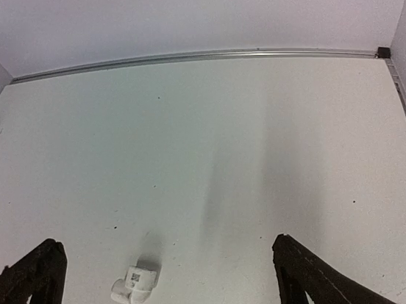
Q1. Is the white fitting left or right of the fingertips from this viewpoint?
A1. left

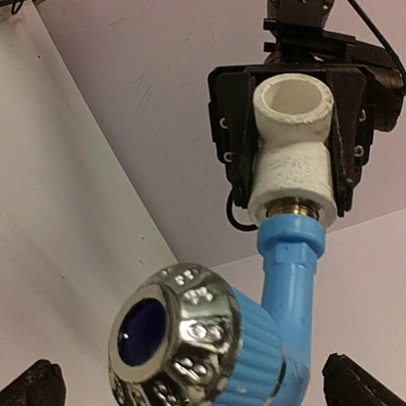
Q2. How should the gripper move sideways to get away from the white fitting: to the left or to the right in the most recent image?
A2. left

